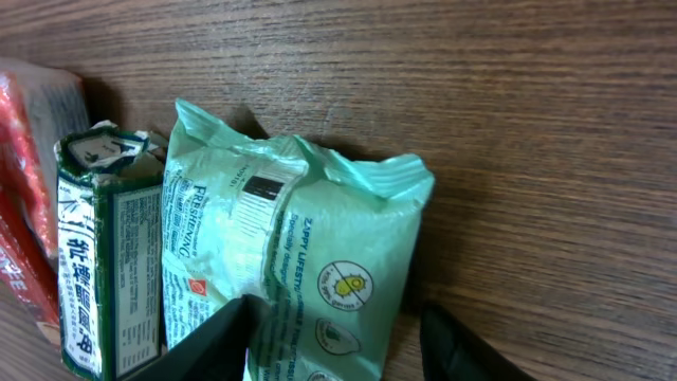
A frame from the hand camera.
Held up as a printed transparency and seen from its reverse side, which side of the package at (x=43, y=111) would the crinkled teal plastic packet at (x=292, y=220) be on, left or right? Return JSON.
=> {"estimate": "left"}
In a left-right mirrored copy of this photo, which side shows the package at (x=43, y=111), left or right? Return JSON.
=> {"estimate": "right"}
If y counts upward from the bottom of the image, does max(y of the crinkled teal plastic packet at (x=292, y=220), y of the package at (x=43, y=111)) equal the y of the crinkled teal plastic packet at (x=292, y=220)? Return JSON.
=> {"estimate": "no"}
